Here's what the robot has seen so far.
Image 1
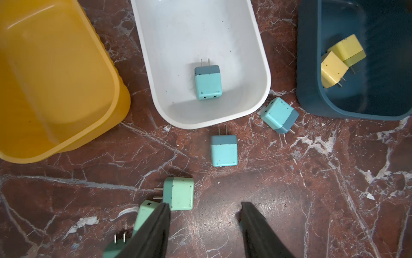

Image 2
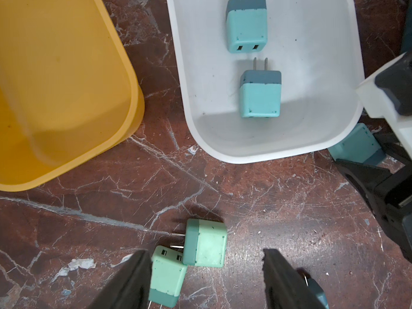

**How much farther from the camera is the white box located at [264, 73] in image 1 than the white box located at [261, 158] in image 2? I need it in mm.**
27 millimetres.

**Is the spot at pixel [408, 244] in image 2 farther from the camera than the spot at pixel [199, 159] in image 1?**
No.

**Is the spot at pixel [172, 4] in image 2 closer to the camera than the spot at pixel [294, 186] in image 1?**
Yes.

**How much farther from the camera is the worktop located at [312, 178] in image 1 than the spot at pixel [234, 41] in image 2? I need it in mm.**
53 millimetres.

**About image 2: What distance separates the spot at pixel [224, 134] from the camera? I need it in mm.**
235 millimetres.

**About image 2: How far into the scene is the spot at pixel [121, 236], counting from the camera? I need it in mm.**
241 millimetres.

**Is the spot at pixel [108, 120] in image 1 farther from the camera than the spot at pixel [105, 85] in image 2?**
No.

